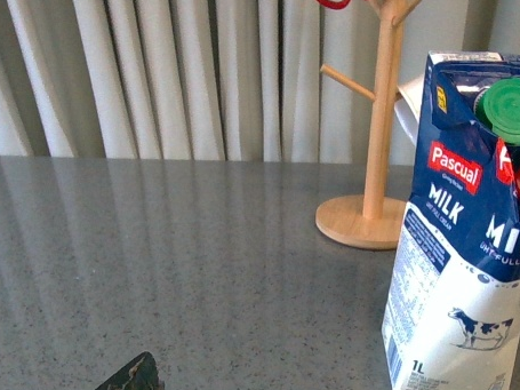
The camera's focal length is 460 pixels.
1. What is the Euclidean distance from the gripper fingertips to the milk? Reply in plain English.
That's about 156 mm.
